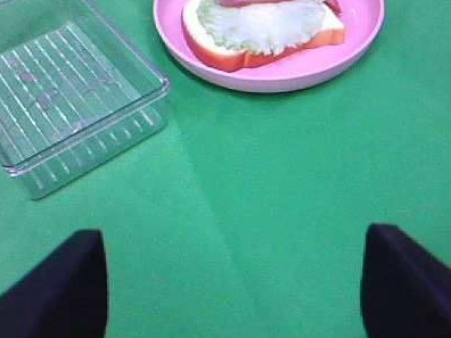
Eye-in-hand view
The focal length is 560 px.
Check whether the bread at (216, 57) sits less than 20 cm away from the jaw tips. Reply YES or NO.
NO.
